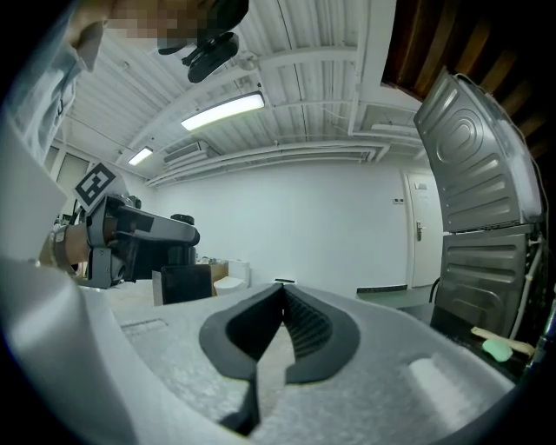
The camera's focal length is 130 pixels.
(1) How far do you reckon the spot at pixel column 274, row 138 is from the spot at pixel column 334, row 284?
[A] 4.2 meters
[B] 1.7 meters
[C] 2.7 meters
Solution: C
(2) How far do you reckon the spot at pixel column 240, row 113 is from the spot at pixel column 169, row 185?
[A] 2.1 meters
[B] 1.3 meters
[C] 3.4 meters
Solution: C
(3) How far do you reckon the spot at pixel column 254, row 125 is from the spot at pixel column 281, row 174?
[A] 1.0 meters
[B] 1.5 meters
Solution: A
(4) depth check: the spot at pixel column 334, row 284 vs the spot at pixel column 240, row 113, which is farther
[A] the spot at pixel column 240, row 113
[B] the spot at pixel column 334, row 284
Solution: B
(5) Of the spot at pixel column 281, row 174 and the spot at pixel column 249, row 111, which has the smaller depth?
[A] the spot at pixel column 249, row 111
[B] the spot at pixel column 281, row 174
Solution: A
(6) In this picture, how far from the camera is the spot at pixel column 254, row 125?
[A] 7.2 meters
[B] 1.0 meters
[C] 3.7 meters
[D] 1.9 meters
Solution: D
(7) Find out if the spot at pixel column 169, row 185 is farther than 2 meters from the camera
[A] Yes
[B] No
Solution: A
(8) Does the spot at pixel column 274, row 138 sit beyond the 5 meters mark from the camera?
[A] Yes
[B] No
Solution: B
